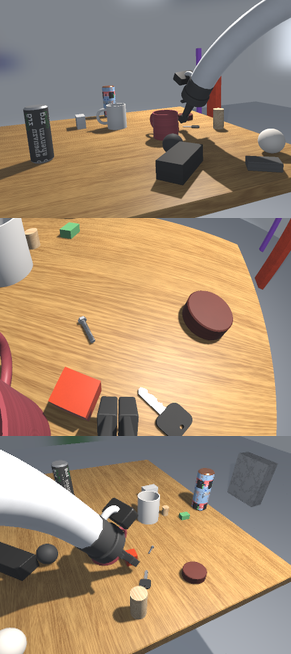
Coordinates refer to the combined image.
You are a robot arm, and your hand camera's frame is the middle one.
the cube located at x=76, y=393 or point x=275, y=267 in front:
cube located at x=76, y=393
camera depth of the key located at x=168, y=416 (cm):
15
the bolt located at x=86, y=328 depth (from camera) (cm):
18
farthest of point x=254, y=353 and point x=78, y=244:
point x=78, y=244
